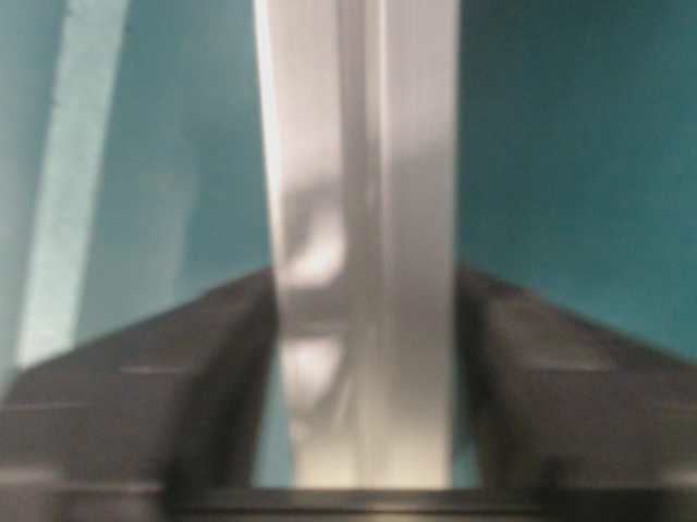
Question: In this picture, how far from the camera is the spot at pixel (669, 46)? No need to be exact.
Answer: 16 cm

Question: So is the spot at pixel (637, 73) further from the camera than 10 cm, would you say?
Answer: Yes

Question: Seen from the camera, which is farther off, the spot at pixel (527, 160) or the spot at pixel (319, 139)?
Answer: The spot at pixel (527, 160)

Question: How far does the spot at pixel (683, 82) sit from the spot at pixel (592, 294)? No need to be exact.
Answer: 6 cm

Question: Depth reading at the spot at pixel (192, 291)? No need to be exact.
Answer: 18 cm

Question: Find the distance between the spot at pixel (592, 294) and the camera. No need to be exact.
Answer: 18 cm

